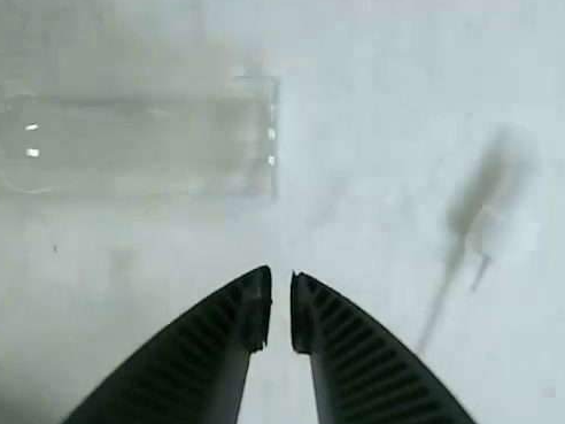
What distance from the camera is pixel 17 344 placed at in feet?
0.695

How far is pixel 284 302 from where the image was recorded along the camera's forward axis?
211mm

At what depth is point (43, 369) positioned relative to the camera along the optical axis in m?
0.215

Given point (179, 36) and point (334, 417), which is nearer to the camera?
point (334, 417)

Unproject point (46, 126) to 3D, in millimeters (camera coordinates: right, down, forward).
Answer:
(-83, -30, 189)

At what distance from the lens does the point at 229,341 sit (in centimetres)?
11.0

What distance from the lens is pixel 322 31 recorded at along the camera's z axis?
0.594 feet

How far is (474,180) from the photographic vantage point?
0.197 meters

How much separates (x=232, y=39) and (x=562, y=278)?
6.31 inches

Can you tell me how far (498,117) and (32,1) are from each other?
16.7 cm

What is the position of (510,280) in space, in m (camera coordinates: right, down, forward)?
(0.094, 0.028, 0.208)

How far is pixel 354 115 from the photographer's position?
189 mm

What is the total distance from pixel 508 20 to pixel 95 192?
161mm

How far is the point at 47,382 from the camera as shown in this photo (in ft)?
0.711

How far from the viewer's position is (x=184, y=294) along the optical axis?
20.7 centimetres

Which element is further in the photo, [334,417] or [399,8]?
[399,8]

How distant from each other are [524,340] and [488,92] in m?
0.106

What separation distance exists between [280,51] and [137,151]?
0.063 metres

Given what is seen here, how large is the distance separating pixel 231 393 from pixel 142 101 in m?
0.116

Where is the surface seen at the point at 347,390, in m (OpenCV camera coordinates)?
(0.012, 0.033, 0.095)

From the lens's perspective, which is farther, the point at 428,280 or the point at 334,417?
the point at 428,280
